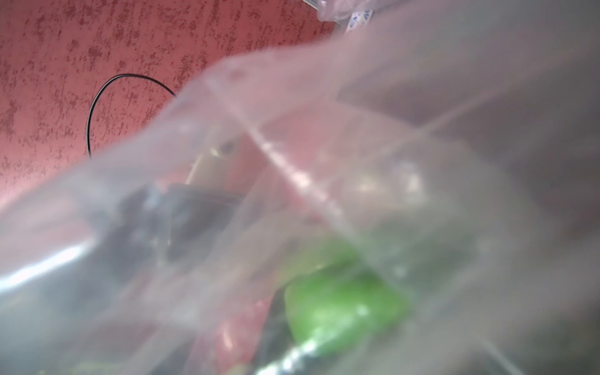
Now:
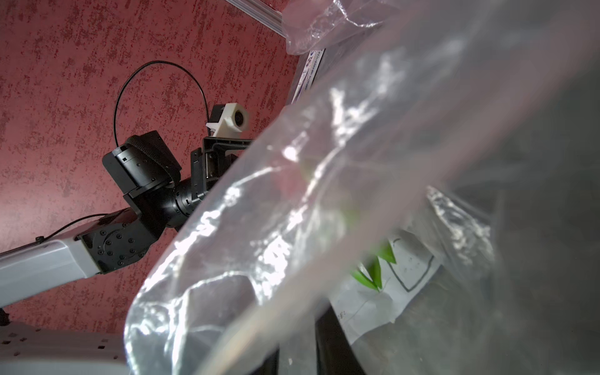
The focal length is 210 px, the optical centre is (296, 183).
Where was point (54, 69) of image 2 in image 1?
[58, 52]
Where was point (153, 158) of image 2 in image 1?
moved
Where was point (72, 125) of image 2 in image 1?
[80, 115]
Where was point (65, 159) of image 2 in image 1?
[75, 153]
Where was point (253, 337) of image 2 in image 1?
moved
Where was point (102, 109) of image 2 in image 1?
[111, 98]
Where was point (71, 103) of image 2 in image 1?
[78, 91]
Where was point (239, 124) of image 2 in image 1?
moved
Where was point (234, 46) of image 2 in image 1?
[255, 21]
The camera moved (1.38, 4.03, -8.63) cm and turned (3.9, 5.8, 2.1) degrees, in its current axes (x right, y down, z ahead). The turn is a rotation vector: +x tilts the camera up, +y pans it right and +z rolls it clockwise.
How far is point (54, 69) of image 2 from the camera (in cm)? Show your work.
Same point in image 1: (58, 52)
Lens distortion: small, but non-square pixels can throw off triangulation
Depth ≈ 49.3 cm
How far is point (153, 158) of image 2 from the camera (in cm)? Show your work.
Same point in image 1: it moved, so can't triangulate
Depth ≈ 26.8 cm
